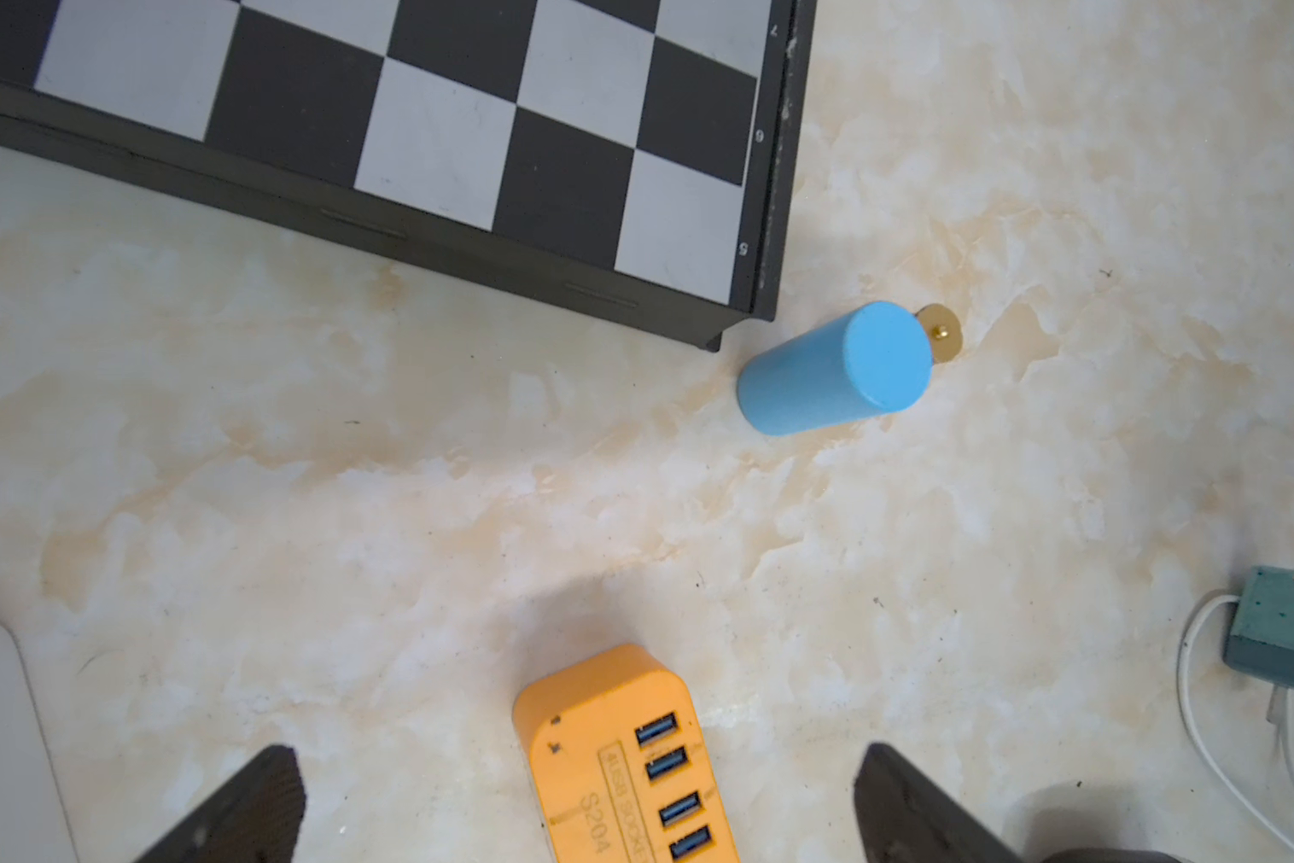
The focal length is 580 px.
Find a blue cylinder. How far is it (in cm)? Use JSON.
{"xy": [853, 370], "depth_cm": 15.5}
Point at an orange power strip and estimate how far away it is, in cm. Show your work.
Pixel: (609, 729)
Endpoints: (555, 855), (721, 805)
Size in pixels = sqrt((721 - 555)^2 + (855 - 805)^2) = 173 px
True size ≈ 4.8 cm
Distance = focal length * true size / size in pixels = 580 * 4.8 / 173 = 16.1 cm
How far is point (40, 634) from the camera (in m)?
0.154
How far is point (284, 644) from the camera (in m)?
0.168
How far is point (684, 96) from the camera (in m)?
0.174
